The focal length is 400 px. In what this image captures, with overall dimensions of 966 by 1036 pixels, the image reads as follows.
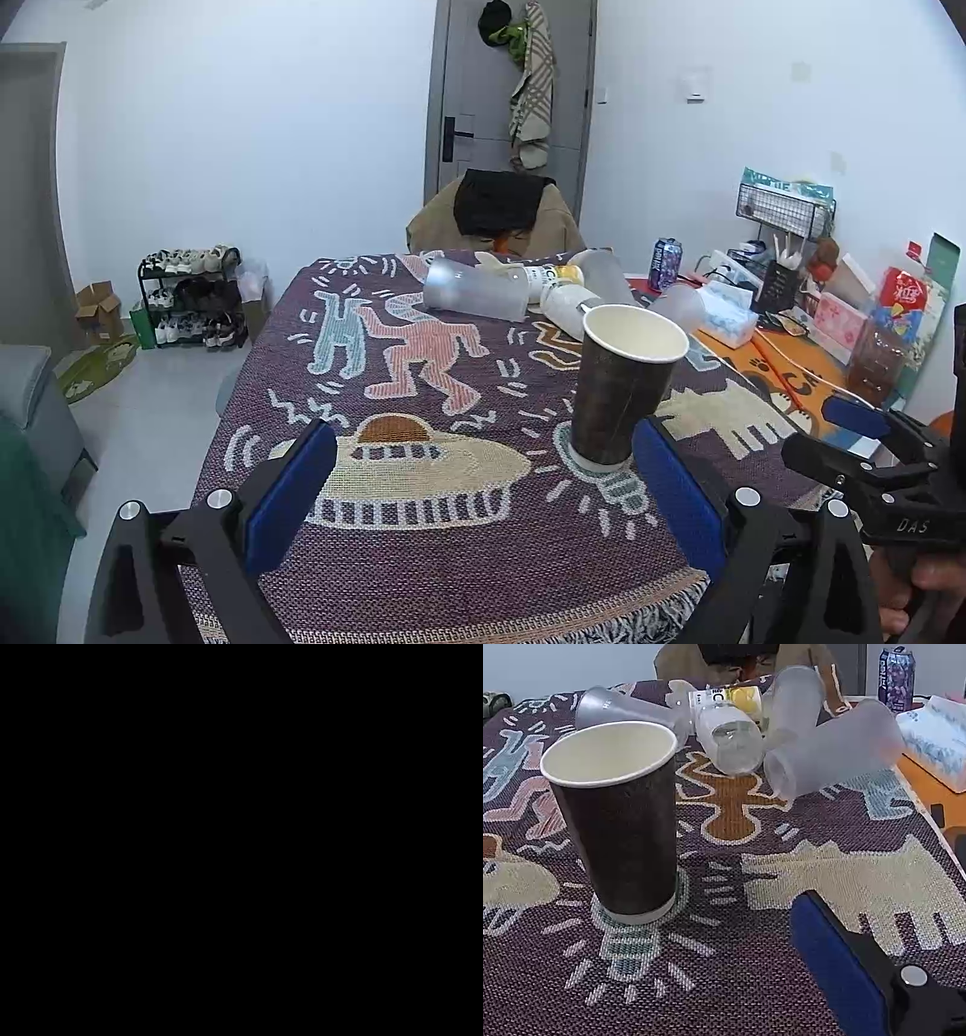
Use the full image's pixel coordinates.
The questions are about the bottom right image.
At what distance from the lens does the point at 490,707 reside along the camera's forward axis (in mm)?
1668

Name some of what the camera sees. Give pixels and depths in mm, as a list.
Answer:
- drink can (894, 670): 567 mm
- tissue box (948, 743): 424 mm

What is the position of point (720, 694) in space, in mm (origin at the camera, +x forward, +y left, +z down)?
(546, 2, -208)

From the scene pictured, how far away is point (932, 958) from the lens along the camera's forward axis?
0.839 feet

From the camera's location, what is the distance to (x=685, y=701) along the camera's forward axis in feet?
1.79

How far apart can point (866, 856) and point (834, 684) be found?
0.43m

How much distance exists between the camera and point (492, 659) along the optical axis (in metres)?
1.69

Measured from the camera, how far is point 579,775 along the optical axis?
0.25 meters

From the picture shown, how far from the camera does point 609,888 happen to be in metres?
0.27

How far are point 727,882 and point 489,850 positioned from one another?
0.25m

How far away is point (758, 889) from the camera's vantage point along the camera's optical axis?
1.059 ft

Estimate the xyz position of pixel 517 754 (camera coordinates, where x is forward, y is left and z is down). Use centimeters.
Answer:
(55.8, 32.7, -13.3)

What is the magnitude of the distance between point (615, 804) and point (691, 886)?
13.3 cm

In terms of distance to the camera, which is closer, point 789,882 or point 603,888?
point 603,888

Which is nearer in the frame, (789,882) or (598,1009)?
(598,1009)

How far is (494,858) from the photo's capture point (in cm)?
35.1

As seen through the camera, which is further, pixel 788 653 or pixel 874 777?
pixel 788 653

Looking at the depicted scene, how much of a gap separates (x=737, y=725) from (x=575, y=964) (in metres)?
0.32
